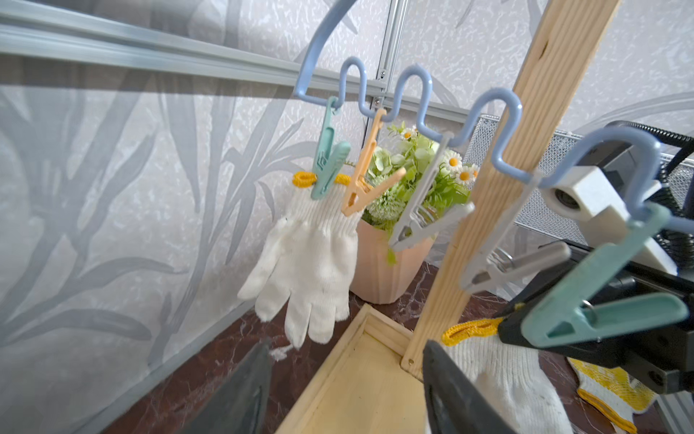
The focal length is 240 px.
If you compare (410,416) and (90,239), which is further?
(410,416)

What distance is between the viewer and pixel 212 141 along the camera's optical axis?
1.076ft

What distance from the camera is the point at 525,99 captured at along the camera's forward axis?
22.8cm

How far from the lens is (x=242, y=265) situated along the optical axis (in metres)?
0.460

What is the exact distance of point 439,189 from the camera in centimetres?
34.7

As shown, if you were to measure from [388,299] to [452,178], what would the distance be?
0.288 metres

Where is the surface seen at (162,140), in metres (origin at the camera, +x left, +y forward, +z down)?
(0.211, 0.276, -0.082)

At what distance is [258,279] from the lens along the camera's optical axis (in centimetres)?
26.0

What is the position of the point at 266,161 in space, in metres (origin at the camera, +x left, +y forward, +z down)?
(0.143, 0.429, -0.091)

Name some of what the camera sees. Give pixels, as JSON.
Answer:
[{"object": "free teal clip", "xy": [601, 312]}, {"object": "blue hanger", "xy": [426, 90]}]

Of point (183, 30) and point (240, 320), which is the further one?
point (240, 320)

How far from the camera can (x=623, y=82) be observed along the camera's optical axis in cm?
46.6

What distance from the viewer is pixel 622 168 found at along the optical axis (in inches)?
6.20

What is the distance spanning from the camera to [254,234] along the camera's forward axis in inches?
18.24

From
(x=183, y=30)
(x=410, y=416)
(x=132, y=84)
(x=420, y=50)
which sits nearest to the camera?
(x=132, y=84)

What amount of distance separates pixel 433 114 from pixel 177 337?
27.13 inches

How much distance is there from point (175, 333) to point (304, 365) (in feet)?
0.677

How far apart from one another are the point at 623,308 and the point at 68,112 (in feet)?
1.474
